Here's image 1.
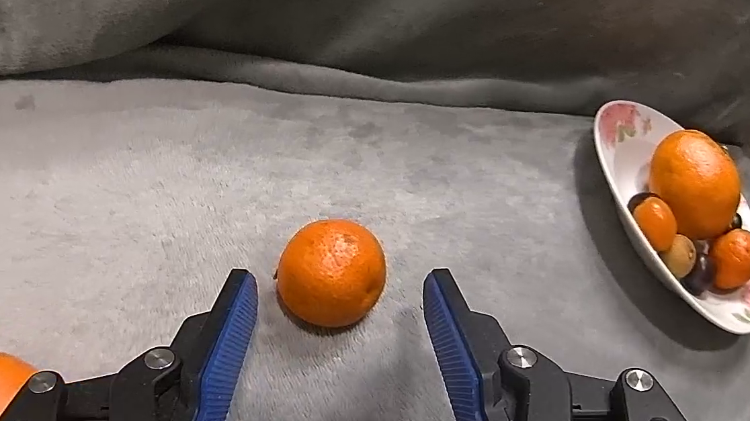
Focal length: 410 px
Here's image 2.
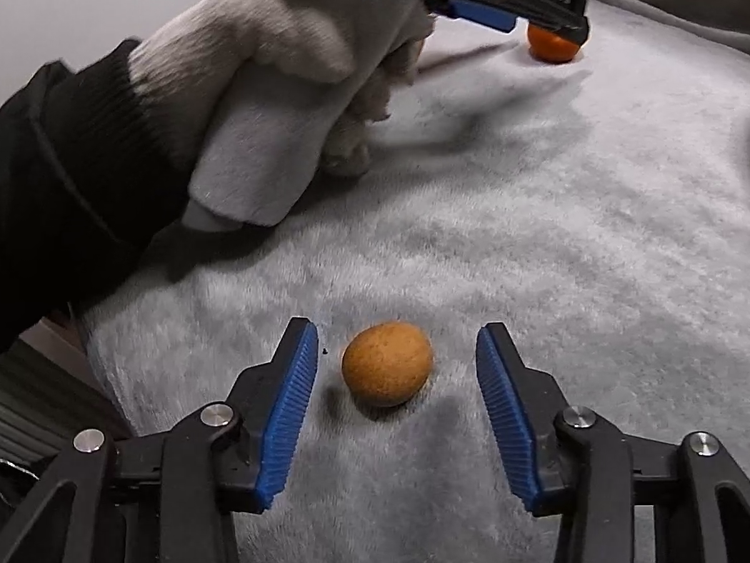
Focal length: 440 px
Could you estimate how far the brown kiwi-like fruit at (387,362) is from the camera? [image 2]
0.123 meters.
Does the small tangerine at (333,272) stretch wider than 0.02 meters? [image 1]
Yes.
